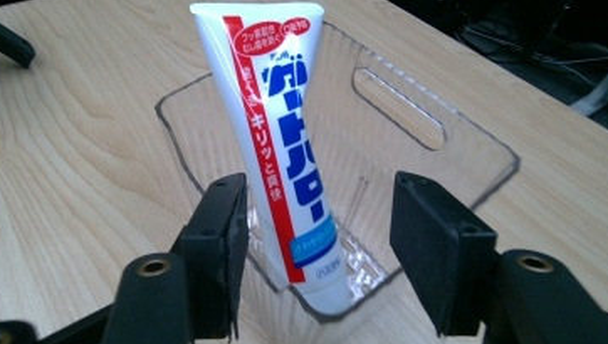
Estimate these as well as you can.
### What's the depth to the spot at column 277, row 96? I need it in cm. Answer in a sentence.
From the viewpoint of this photo, the spot at column 277, row 96 is 14.4 cm away.

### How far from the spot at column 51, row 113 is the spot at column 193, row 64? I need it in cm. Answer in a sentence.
Going straight from the spot at column 193, row 64 to the spot at column 51, row 113 covers 12.5 cm.

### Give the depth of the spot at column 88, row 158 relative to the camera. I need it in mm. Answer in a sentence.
Seen from the camera, the spot at column 88, row 158 lies at a depth of 257 mm.

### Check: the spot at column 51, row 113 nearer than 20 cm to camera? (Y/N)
N

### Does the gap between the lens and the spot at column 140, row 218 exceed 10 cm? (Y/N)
Y

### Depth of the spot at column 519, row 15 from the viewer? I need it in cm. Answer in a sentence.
The spot at column 519, row 15 appears at a camera distance of 157.5 cm.

